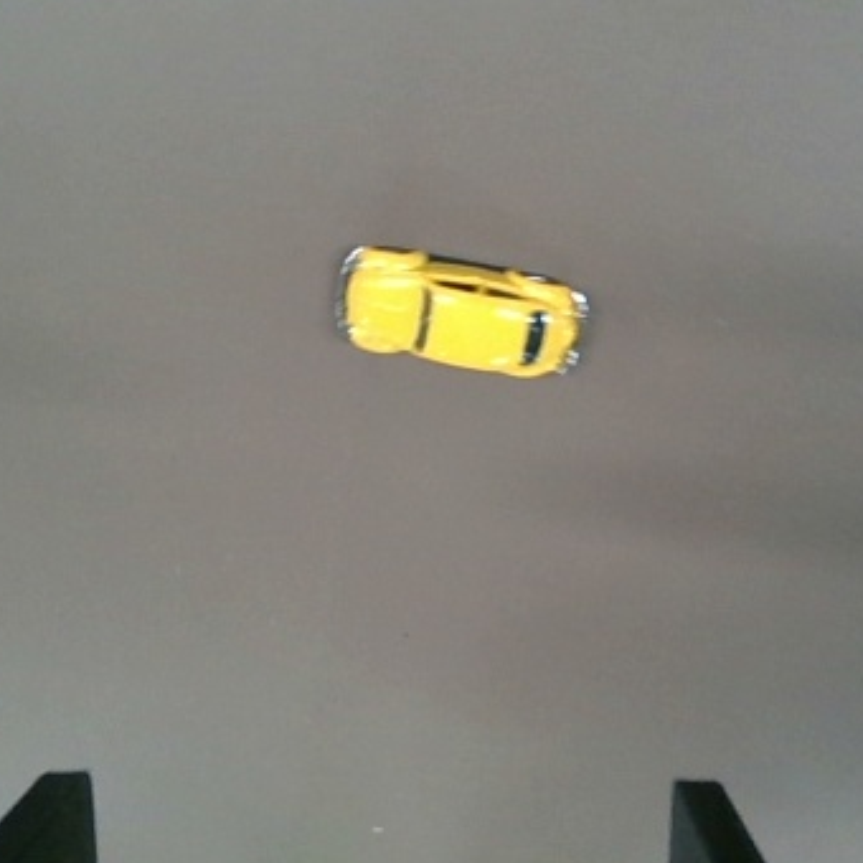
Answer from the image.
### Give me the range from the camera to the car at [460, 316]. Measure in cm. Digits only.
42.7

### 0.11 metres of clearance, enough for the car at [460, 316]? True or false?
true

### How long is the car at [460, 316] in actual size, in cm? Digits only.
11.1

